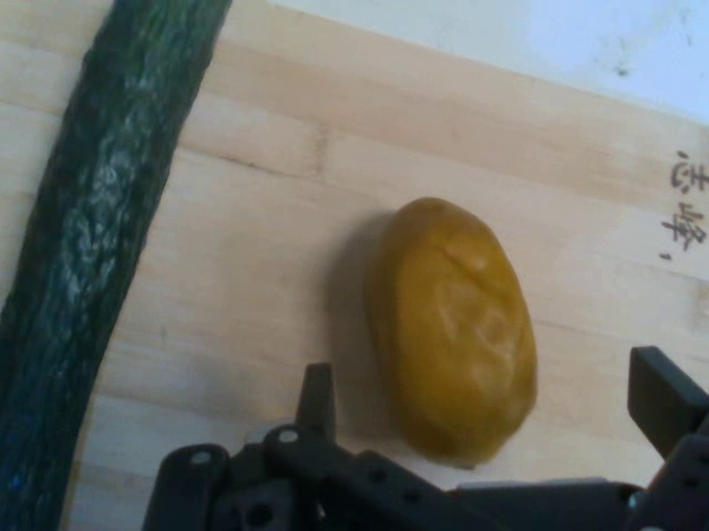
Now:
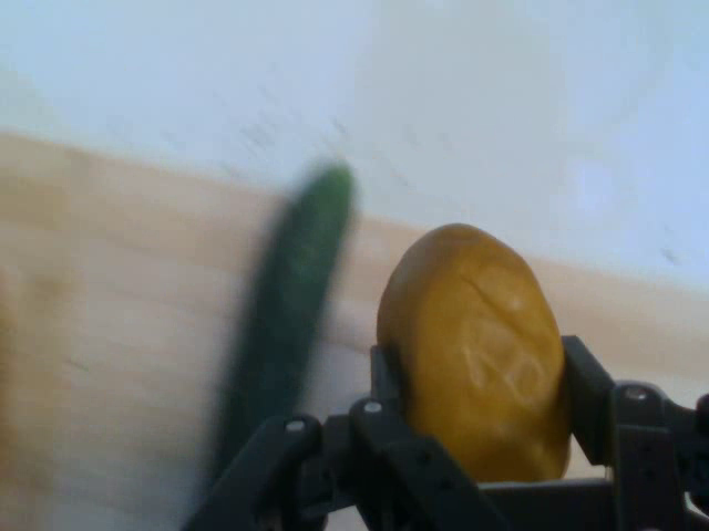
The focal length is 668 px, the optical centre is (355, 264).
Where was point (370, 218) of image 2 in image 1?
out of view
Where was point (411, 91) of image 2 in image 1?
out of view
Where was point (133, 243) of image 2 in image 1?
out of view
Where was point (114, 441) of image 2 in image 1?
out of view
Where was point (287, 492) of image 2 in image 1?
on the gripper
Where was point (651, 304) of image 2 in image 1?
[591, 116]
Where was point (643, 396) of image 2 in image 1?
on the gripper
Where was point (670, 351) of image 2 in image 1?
[609, 172]
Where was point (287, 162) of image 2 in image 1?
out of view
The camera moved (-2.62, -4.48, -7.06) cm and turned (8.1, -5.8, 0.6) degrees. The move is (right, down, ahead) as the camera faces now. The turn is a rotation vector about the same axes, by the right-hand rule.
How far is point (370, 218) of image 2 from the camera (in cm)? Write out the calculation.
In image 1: out of view, so can't triangulate
Depth ≈ 35.3 cm
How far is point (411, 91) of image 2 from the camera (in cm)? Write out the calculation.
In image 1: out of view, so can't triangulate
Depth ≈ 37.6 cm
